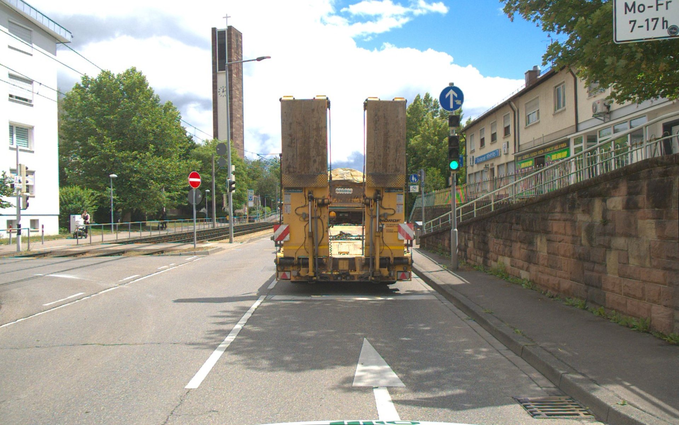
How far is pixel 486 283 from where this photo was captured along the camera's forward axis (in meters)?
10.8

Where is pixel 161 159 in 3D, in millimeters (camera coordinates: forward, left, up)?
(51161, 16475, 4259)

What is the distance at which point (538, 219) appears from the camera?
31.8 ft

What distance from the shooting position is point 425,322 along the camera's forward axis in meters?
7.98

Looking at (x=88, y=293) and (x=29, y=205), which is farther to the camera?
(x=88, y=293)

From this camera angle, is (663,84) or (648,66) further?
(663,84)

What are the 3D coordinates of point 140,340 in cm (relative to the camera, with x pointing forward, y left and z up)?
(684, 245, -150)

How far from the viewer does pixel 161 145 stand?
49.9 m

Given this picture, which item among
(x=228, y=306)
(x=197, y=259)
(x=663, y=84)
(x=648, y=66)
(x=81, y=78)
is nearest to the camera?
(x=648, y=66)

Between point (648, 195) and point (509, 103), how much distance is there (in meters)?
30.6

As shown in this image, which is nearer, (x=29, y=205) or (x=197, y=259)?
(x=29, y=205)

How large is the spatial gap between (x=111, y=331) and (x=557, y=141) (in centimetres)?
2527

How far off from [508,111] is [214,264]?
25.7 meters

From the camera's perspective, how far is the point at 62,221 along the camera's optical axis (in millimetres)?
37654

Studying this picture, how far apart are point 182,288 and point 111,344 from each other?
478 centimetres

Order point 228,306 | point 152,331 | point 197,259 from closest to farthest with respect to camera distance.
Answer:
point 152,331
point 228,306
point 197,259

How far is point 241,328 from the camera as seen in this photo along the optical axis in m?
7.47

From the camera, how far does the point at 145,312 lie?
8.67 m

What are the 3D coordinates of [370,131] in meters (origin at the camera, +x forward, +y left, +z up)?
(10.14, -0.46, 1.31)

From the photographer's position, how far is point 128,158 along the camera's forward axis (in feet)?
152

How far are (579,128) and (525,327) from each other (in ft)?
71.9

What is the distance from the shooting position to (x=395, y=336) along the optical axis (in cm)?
710

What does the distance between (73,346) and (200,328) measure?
1.58 metres
